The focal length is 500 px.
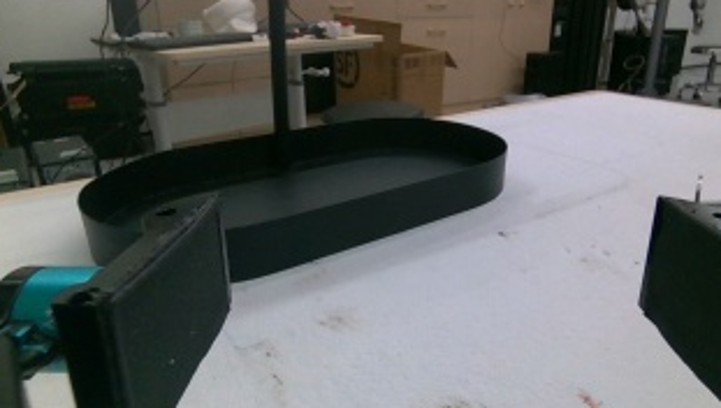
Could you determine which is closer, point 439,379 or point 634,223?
point 439,379

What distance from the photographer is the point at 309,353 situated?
202 millimetres

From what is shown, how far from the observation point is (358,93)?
262.8 centimetres

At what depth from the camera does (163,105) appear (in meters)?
1.767

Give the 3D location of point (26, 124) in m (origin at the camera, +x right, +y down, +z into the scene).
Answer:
(-1.468, -0.354, 2.252)

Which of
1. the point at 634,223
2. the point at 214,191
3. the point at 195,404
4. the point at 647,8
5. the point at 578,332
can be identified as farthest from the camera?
the point at 647,8

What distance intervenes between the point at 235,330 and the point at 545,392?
127 millimetres

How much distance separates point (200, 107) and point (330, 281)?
6.295 feet

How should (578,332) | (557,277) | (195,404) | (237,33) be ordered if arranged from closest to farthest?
(195,404) → (578,332) → (557,277) → (237,33)

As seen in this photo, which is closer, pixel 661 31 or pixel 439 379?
pixel 439 379

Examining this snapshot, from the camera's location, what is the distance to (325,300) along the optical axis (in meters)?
0.238

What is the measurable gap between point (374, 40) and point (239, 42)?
1.574 ft

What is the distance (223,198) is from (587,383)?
0.265 metres

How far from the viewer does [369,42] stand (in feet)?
6.021

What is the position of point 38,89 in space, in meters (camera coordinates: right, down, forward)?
(-1.415, -0.506, 2.243)

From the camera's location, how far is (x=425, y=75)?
2.453m

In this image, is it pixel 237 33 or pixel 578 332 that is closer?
pixel 578 332

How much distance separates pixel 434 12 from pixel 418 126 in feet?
9.392

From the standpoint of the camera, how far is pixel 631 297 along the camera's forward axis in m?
0.233

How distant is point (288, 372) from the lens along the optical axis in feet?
0.628

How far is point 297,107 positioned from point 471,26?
1674 millimetres

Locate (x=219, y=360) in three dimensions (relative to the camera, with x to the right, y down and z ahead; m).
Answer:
(-0.055, 0.061, 0.200)

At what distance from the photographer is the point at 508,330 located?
212mm
